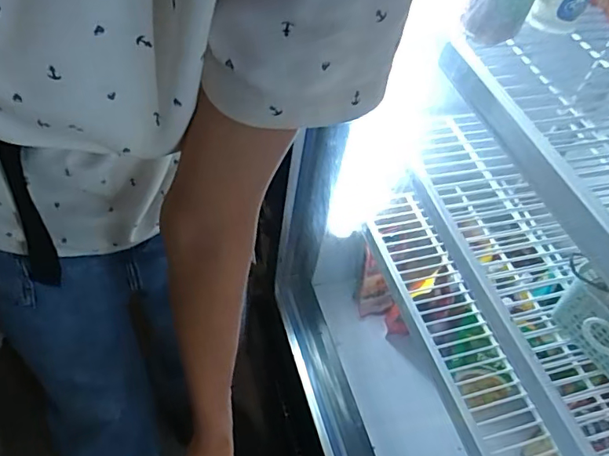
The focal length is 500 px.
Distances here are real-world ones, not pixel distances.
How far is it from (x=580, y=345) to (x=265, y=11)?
440 mm

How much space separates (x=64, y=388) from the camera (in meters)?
0.674

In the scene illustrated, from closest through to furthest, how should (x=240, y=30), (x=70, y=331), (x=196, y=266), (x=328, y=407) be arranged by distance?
(x=240, y=30) → (x=196, y=266) → (x=70, y=331) → (x=328, y=407)

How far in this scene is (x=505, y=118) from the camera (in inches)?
17.14

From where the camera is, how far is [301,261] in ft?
3.045

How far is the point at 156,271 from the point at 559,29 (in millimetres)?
533

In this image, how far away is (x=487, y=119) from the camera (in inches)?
17.96

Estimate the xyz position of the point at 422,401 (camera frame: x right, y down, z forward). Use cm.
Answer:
(20.5, 30.3, 87.8)

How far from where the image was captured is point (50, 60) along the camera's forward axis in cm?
23.3

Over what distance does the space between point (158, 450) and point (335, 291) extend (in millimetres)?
494

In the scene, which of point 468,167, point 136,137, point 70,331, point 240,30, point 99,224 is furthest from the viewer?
point 468,167

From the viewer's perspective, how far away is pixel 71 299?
0.580 m

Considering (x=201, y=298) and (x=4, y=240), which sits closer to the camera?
(x=201, y=298)

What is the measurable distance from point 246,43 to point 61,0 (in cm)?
8.1

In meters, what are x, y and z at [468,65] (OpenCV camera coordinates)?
(0.151, -0.151, 0.472)

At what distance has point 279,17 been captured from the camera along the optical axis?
21.8 cm

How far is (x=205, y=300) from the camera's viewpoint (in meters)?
0.371

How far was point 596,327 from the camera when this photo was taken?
1.493ft

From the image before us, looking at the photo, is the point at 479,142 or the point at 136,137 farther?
the point at 479,142

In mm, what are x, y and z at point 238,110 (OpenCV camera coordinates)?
(-35, -62, 264)

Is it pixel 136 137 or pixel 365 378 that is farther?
pixel 365 378

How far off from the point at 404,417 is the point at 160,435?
0.521 metres

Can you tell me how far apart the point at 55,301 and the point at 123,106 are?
0.378 meters
